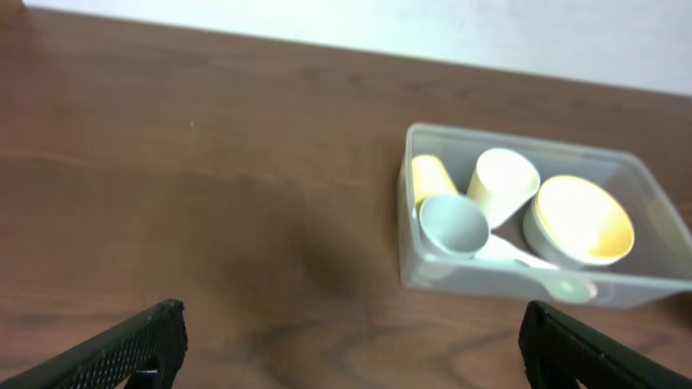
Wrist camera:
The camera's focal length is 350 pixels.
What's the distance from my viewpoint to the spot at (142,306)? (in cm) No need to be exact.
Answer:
35 centimetres
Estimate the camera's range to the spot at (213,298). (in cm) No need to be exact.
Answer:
37 centimetres
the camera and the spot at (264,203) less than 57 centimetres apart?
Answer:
yep
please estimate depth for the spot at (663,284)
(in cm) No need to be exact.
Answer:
34 centimetres
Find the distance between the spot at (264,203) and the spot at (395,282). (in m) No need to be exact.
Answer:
0.19 metres
